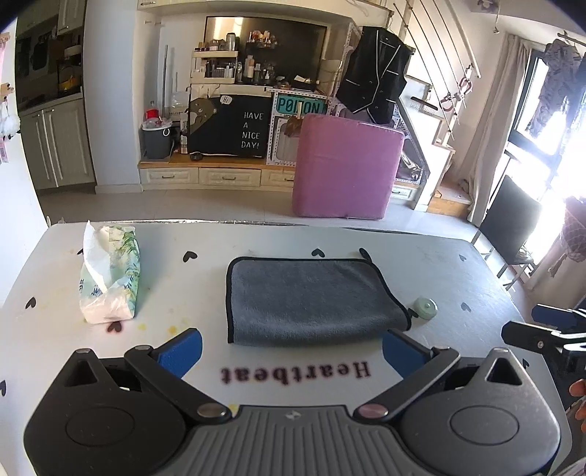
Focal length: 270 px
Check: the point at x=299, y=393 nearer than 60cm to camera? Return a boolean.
true
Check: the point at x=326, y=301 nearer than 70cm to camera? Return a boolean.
true
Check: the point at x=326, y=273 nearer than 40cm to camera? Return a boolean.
false
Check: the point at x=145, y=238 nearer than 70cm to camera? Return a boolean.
true
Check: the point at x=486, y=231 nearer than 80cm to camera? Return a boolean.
false
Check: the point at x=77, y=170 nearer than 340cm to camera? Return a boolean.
true
